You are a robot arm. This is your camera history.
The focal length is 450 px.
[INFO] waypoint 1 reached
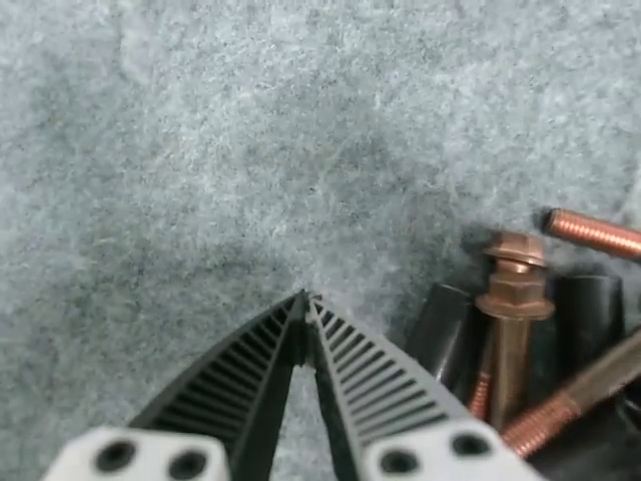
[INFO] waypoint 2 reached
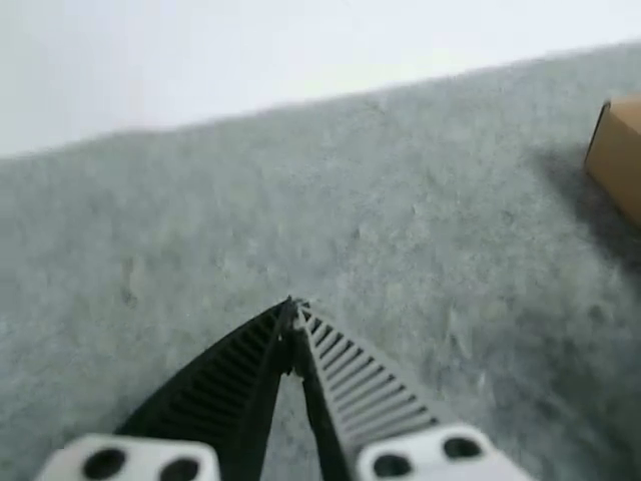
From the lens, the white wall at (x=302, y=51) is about four hundred five millimetres away.
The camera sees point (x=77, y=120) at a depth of four hundred ten millimetres.
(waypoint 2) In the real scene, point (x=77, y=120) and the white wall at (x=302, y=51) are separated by two hundred twelve millimetres, point to point.
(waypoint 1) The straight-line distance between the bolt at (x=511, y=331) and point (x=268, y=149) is ninety-nine millimetres.
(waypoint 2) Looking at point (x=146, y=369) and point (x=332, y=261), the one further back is point (x=332, y=261).
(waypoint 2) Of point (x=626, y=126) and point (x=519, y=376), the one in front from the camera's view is point (x=519, y=376).
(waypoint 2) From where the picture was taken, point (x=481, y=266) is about two hundred fifty-four millimetres away.
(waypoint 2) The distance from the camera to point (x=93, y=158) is three hundred ninety-seven millimetres.
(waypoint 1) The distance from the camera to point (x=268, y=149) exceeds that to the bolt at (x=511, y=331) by thirty-five millimetres.
